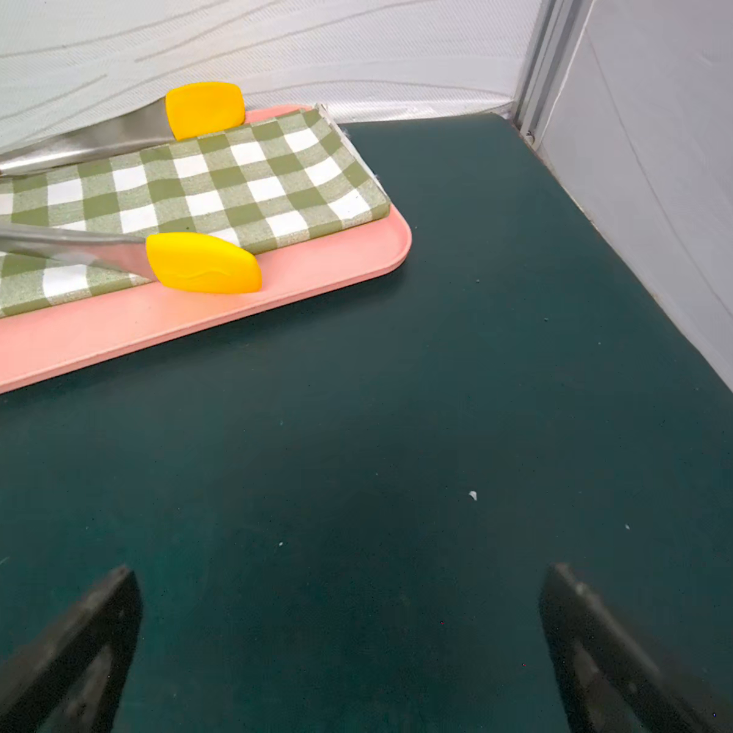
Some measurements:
Question: Camera distance of the pink tray at pixel (x=90, y=342)?
A: 80 mm
B: 170 mm
C: 116 mm
D: 247 mm
Answer: D

Question: Is the pink tray at pixel (x=90, y=342) leftward or rightward of the gripper?
A: left
B: right
Answer: A

